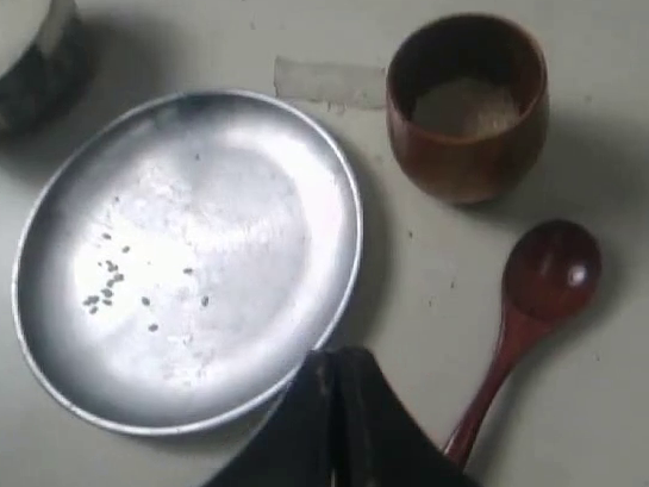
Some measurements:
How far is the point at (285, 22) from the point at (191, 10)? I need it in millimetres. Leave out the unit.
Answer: 73
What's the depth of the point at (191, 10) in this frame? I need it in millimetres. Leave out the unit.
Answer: 409
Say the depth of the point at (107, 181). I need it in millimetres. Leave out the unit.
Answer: 362
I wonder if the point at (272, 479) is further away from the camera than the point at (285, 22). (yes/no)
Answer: no
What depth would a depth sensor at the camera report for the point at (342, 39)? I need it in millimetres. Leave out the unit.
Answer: 368
